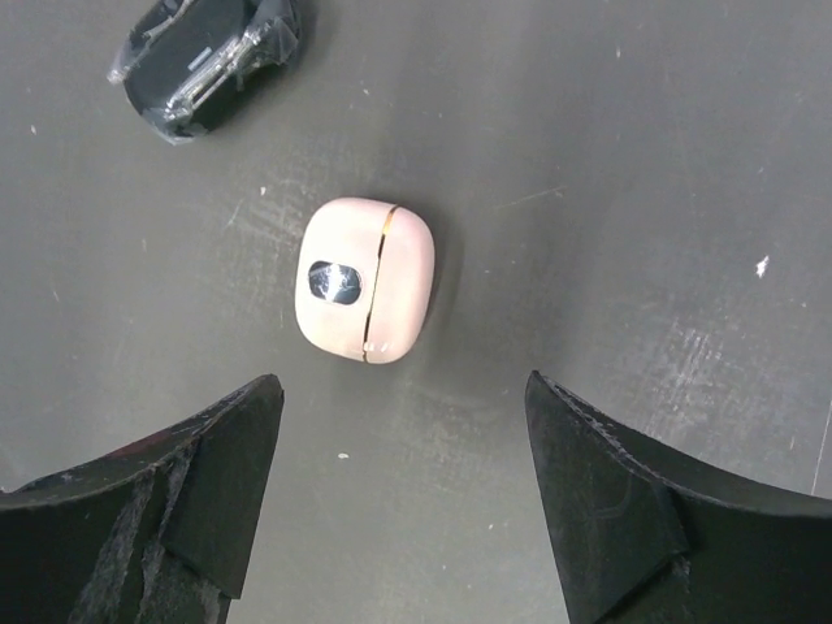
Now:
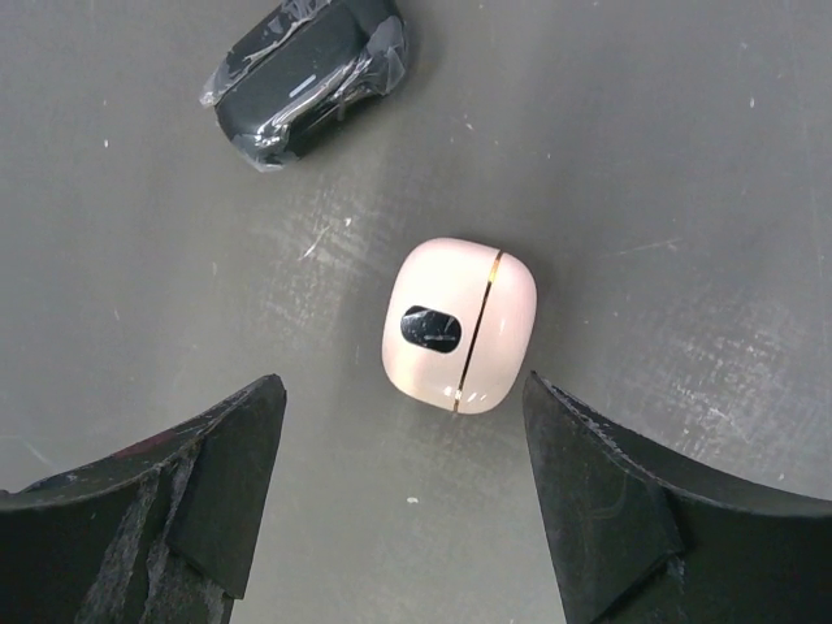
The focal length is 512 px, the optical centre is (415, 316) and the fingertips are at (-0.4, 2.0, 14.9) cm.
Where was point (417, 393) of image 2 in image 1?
[329, 346]
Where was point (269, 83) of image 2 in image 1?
[169, 58]
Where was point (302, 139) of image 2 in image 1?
[208, 111]
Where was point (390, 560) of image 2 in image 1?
[330, 518]
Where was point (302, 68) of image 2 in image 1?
[197, 41]
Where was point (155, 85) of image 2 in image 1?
[73, 69]
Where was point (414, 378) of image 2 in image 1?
[325, 332]
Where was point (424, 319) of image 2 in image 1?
[327, 273]
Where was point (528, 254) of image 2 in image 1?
[426, 209]
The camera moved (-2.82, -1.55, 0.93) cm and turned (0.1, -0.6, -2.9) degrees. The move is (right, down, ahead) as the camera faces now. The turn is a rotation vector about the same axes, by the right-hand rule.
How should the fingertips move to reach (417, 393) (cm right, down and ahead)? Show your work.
In image 1: (329, 346)
Lens distortion: small
With the camera's turn undone = (329, 346) rotated by (-0.1, 0.6, 2.9) degrees = (333, 343)
Disparity in x = 333 - 417 = -84 px
Pixels from centre = 333 - 415 = -82 px
Depth = (focal length * move right - pixels from centre * move ahead) / disparity = (512 * (-2.82) - (-82) * 0.93) / (-84) = (-1443.84 - (-76.26)) / (-84) = -1367.58 / (-84) = 16.3 cm
Right of the camera = (x - centre x) * depth / focal length = (417 - 415) * 16.3 / 512 = 0.1 cm
Down from the camera = (y - centre y) * depth / focal length = (393 - 316) * 16.3 / 512 = 2.5 cm
From the fingertips = (right, down, depth) - fingertips = (0.1, 2.5, 16.3) - (-0.4, 2.0, 14.9) = (0.5, 0.5, 1.4) cm
Between the fingers? maybe
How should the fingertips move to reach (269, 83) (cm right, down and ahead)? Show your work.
In image 1: (169, 58)
Lens distortion: small
With the camera's turn undone = (169, 58) rotated by (-0.1, 0.6, 2.9) degrees = (189, 48)
Disparity in x = 189 - 269 = -80 px
Pixels from centre = 189 - 415 = -226 px
Depth = (focal length * move right - pixels from centre * move ahead) / disparity = (512 * (-2.82) - (-226) * 0.93) / (-80) = (-1443.84 - (-210.18)) / (-80) = -1233.66 / (-80) = 15.4 cm
Right of the camera = (x - centre x) * depth / focal length = (269 - 415) * 15.4 / 512 = -4.4 cm
Down from the camera = (y - centre y) * depth / focal length = (83 - 316) * 15.4 / 512 = -7.0 cm
From the fingertips = (right, down, depth) - fingertips = (-4.4, -7.0, 15.4) - (-0.4, 2.0, 14.9) = (-4.0, -9.0, 0.5) cm
Between the fingers? no
